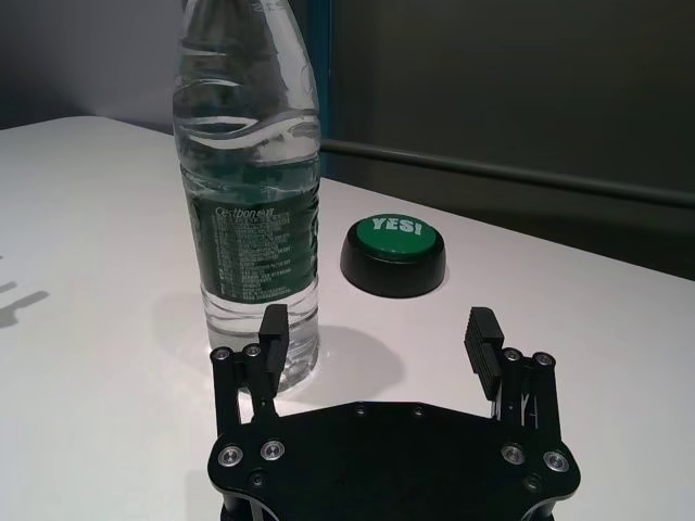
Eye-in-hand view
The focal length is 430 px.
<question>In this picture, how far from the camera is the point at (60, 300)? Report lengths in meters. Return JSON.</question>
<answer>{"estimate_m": 0.317}</answer>
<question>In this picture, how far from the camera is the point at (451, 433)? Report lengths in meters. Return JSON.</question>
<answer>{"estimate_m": 0.107}</answer>
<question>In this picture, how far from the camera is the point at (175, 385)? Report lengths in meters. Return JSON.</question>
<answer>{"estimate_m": 0.255}</answer>
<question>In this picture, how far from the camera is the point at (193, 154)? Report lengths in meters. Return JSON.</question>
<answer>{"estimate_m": 0.181}</answer>
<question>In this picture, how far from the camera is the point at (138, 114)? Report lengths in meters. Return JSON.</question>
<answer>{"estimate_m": 0.680}</answer>
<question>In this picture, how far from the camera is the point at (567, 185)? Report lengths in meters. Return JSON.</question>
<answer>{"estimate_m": 0.637}</answer>
